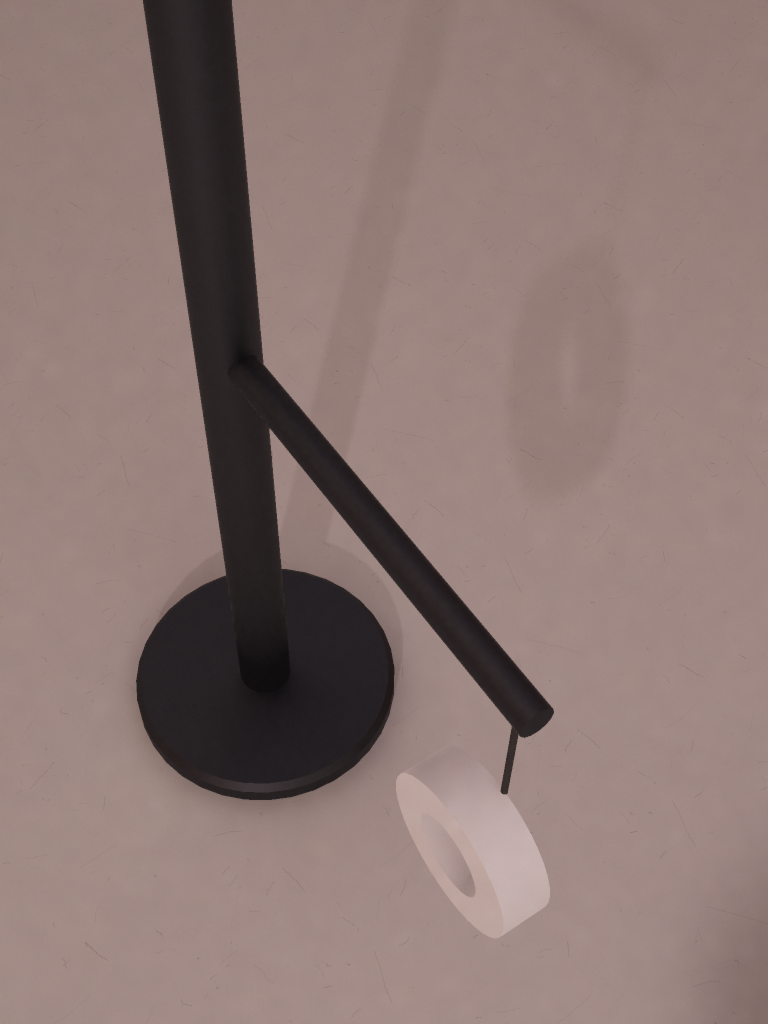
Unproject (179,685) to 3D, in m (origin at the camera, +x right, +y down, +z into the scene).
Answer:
(-0.098, 0.083, 0.652)

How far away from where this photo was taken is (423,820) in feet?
1.545

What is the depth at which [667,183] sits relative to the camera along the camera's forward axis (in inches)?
35.43

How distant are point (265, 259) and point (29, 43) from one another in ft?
0.953

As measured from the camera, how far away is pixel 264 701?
64.7cm

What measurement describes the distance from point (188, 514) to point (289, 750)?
160 millimetres

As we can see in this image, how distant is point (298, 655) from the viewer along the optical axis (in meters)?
0.663

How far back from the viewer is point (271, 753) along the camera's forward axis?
631 mm

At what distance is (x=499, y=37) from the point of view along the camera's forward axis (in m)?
0.997

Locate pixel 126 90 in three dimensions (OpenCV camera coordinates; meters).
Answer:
(-0.180, -0.295, 0.955)

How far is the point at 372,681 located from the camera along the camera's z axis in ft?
2.146

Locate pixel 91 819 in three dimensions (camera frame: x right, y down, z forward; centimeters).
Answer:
(-13.4, 14.1, 62.5)

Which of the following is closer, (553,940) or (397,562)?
(397,562)

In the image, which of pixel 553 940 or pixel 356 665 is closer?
pixel 553 940

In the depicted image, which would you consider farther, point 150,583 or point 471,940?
point 150,583

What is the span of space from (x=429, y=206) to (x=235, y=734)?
0.402 m

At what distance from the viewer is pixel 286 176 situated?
2.954 ft

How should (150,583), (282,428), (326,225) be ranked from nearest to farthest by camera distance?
(282,428) → (150,583) → (326,225)

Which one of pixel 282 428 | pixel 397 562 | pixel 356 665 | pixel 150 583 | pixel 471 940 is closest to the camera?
pixel 397 562

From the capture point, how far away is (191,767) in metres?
0.627

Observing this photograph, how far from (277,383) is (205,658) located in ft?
0.763

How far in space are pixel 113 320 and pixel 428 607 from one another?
46.7 cm

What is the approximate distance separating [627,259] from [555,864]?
405mm
